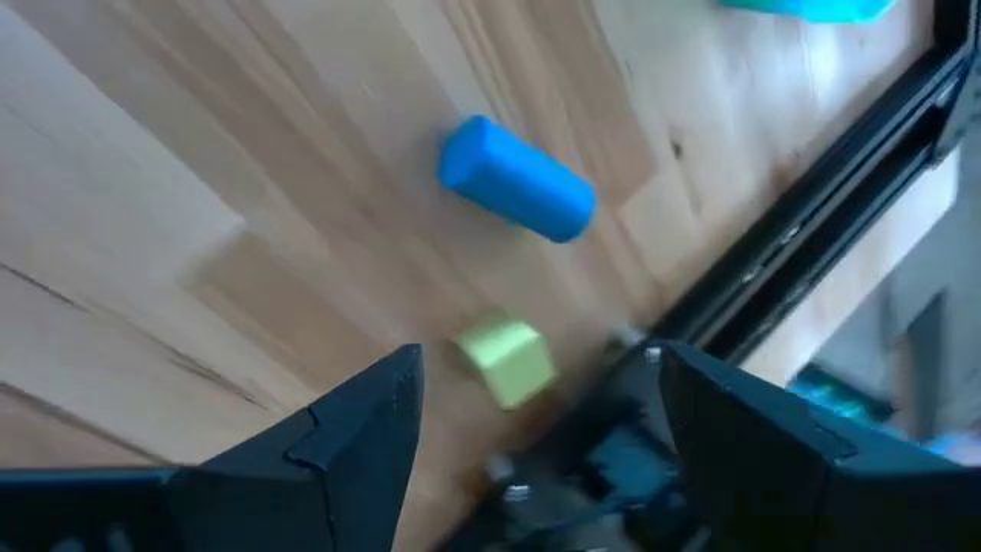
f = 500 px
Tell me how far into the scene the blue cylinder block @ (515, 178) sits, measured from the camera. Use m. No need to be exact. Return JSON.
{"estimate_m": 0.19}
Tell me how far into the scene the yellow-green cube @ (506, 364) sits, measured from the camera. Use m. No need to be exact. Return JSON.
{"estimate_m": 0.22}
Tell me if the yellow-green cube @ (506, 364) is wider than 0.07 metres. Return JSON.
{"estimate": false}
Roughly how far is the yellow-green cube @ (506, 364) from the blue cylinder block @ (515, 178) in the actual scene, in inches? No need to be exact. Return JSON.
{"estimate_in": 3}
